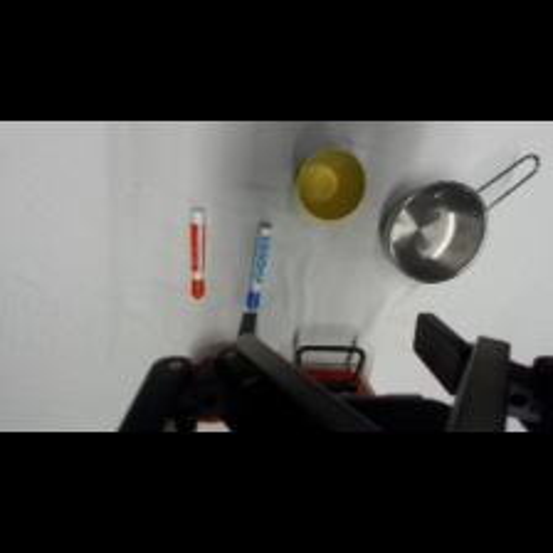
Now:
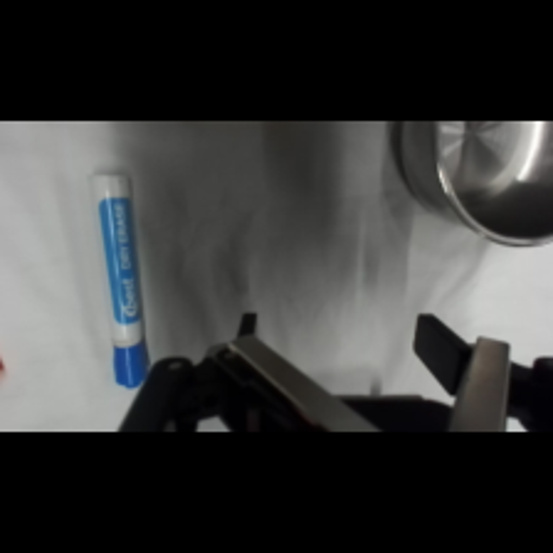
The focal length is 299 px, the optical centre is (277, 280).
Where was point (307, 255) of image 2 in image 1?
[333, 268]
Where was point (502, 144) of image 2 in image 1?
[430, 238]
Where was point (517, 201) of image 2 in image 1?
[432, 263]
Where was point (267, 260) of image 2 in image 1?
[316, 267]
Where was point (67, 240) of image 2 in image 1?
[243, 244]
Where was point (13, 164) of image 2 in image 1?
[234, 214]
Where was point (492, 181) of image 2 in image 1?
[422, 253]
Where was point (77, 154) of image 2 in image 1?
[256, 214]
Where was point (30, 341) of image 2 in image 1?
[217, 280]
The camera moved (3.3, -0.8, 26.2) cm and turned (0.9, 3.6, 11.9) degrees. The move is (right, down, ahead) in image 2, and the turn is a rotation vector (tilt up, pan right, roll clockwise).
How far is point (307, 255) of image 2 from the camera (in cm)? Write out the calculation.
In image 1: (333, 268)
Lens distortion: small
Without the rotation = (333, 268) rotated by (-0.9, -3.6, -11.9) degrees = (311, 264)
Shift in y = 264 − 255 = 9 px, too small to triangulate
Depth by eye ≈ 20.0 cm
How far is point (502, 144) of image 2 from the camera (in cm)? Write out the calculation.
In image 1: (430, 238)
Lens distortion: small
Without the rotation = (430, 238) rotated by (-0.9, -3.6, -11.9) degrees = (396, 216)
Shift in x = 396 − 502 = -106 px
Pixels from centre = 396 − 277 = 119 px
Depth = (focal length × move right − pixels from centre × move ahead) / shift = (299 × 3.3 − 119 × 26.2) / (-106) = (986.7 − 3117.8) / (-106) = -2131.1 / (-106) = 20.1 cm
